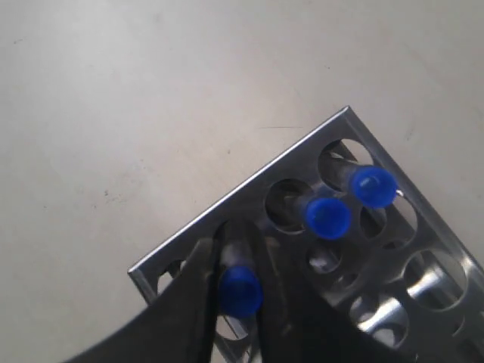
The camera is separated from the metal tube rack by 13.8 cm.
